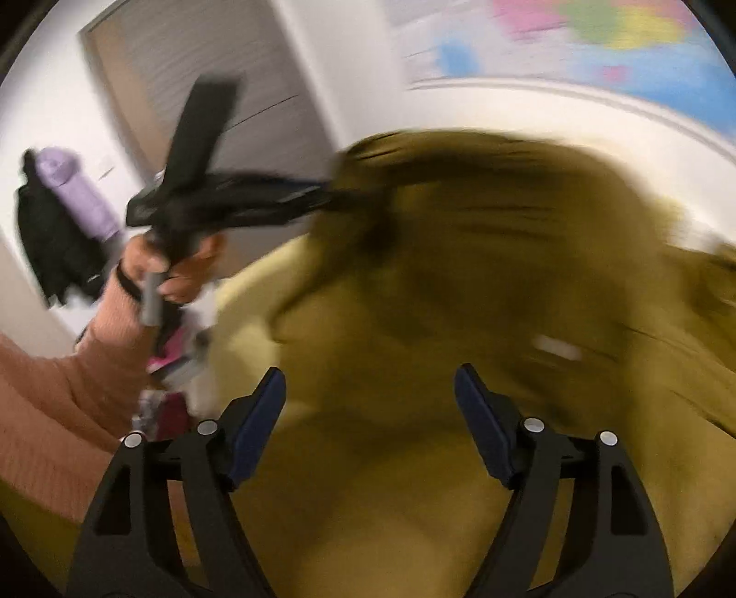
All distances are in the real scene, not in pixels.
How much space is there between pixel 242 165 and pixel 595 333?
133.1cm

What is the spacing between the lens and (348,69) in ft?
2.328

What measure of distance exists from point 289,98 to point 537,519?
135.7 centimetres

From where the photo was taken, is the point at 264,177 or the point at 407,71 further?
the point at 407,71

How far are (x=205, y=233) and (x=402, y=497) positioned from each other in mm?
203

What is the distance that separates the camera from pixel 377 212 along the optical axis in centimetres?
23.4

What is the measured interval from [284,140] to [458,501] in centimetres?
132.0

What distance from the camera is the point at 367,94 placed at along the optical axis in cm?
72.1

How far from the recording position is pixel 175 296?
0.538ft

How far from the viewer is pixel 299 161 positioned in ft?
3.770

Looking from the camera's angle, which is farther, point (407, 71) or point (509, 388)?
point (407, 71)

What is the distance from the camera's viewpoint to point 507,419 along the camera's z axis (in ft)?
0.247

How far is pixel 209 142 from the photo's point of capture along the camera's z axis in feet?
0.398

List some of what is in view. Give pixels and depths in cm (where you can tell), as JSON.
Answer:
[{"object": "jacket", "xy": [460, 276], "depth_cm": 21.4}, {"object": "pink sleeve", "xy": [92, 368]}]

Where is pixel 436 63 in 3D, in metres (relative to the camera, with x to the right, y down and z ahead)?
(0.127, -0.466, 0.402)

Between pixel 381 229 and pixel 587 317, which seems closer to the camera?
pixel 587 317

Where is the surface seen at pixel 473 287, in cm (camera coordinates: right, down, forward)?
(7.8, -1.0, 20.8)

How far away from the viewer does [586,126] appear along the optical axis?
0.757ft
